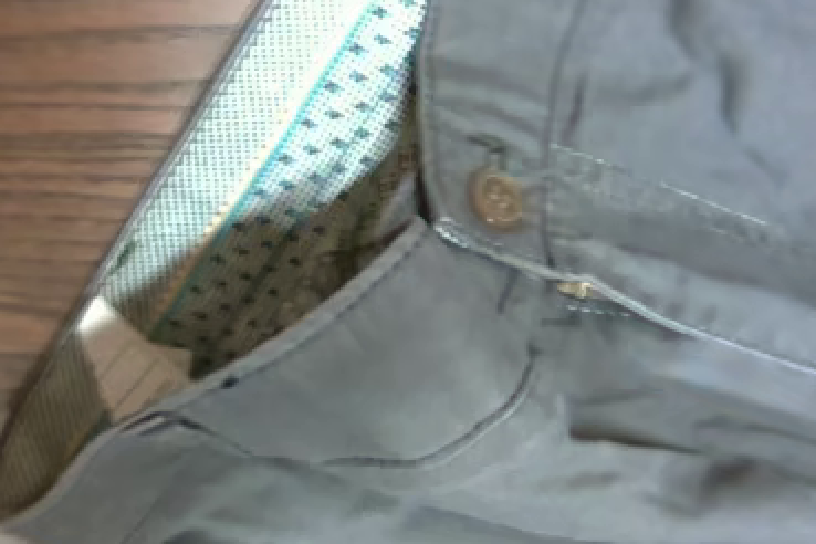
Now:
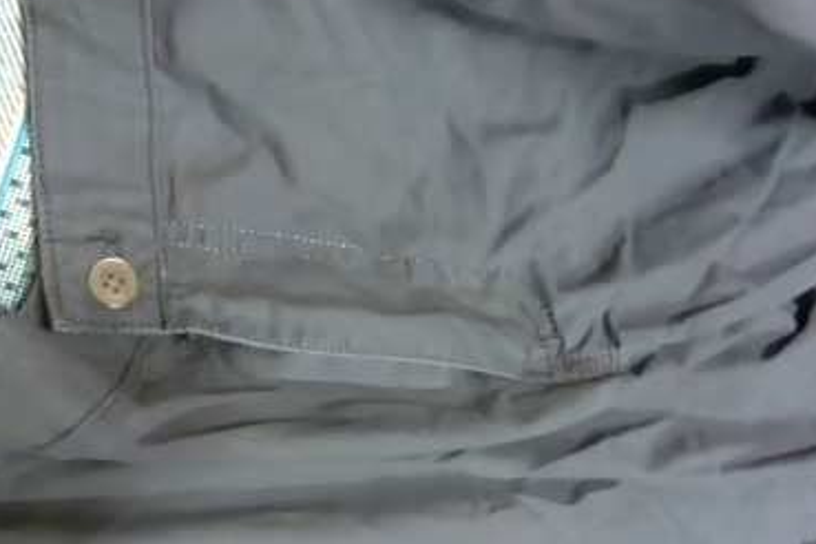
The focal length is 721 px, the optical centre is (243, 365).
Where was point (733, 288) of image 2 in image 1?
out of view
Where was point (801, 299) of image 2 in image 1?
out of view
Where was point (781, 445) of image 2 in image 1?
out of view
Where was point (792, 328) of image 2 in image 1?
out of view
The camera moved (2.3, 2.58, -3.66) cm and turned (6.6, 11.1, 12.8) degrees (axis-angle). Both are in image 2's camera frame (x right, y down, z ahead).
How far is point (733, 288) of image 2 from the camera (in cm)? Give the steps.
Match in image 1: out of view, so can't triangulate
Estimated depth ≈ 30.8 cm
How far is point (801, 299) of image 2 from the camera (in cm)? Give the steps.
Match in image 1: out of view, so can't triangulate
Estimated depth ≈ 33.6 cm
